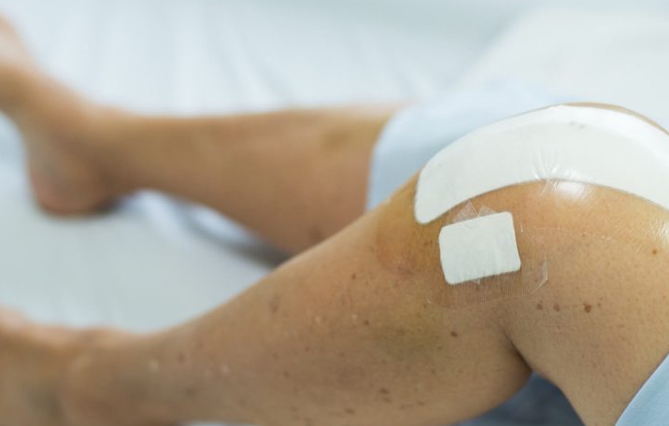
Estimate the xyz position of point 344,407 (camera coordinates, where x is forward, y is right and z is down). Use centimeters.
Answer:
(76, 1, 15)

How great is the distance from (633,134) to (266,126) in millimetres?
470

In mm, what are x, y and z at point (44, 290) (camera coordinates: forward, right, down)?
(1125, -322, 85)

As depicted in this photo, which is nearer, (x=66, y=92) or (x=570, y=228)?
(x=570, y=228)

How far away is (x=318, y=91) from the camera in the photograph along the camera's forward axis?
1.34m

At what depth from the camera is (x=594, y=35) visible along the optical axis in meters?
1.21

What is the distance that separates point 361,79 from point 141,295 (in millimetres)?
441

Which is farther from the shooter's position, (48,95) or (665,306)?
(48,95)

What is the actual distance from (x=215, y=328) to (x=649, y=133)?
37cm

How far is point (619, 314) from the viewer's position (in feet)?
2.03

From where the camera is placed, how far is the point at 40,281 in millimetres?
1136

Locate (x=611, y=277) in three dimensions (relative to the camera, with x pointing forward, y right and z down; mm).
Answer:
(623, 174, 41)

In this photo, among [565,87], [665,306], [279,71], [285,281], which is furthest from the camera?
[279,71]

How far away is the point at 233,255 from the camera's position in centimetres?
114

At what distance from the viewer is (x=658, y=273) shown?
615mm

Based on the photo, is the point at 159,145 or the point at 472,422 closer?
the point at 472,422

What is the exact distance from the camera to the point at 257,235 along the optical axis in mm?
1131

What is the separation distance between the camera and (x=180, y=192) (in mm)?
1132

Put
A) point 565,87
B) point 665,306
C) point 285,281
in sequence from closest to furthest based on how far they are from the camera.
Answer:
point 665,306
point 285,281
point 565,87

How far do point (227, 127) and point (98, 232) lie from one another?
235mm

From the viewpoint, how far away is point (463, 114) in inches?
34.6

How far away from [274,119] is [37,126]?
1.07 feet

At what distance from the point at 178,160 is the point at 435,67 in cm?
42
